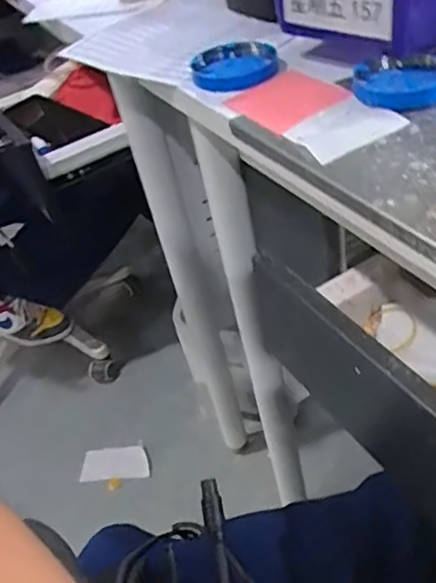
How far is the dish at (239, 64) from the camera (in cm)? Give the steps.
Endpoints: (191, 74), (278, 59)
True size ≈ 8.0 cm
Size in pixels = √((278 - 191)² + (74 - 59)²) = 88 px
Focal length ≈ 600 px
Depth = focal length × true size / size in pixels = 600 × 8.0 / 88 = 54.5 cm
